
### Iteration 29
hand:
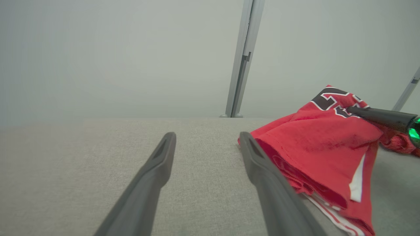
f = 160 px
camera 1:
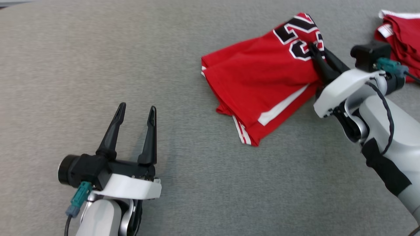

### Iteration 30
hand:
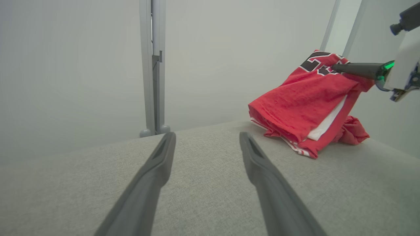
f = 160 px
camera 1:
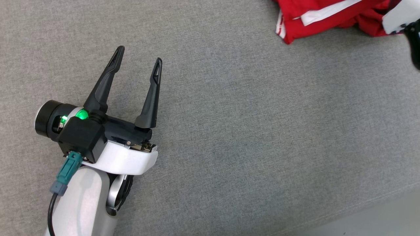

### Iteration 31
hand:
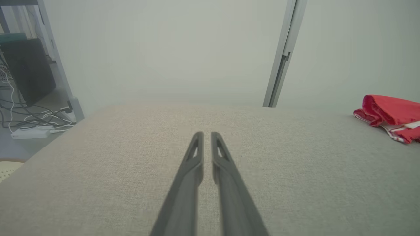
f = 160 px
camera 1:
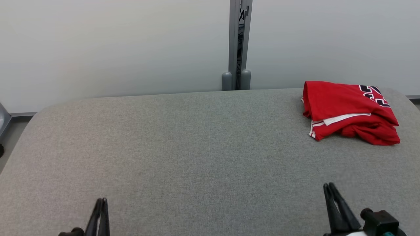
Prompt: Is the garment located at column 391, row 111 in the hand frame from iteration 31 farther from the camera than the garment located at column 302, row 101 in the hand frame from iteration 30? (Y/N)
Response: Y.

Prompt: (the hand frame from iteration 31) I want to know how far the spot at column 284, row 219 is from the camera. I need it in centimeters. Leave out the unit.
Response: 19.0

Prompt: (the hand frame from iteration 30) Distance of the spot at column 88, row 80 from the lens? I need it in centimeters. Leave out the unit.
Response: 41.2

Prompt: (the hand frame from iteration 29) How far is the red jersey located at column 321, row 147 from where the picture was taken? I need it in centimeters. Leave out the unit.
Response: 22.6

